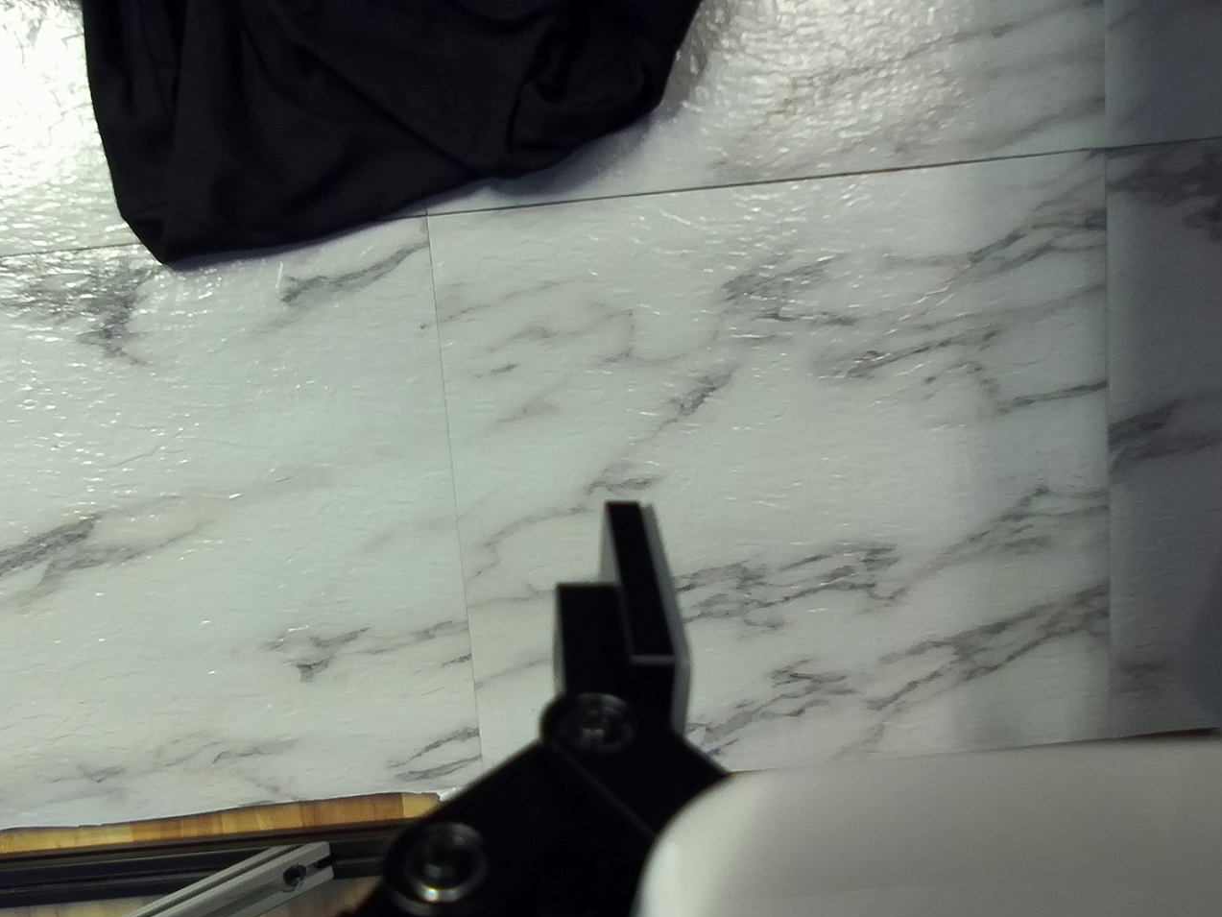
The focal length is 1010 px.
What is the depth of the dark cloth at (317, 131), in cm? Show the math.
True size: about 22.3 cm
Edge pixels: (100, 131), (611, 131)
Size in the image = 611 - 100 = 511 px
Depth = focal length * true size / size in the image = 1010 * 22.3 / 511 = 44.1 cm
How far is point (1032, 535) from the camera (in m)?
0.479
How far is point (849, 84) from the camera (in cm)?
44.7
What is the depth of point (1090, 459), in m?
0.473
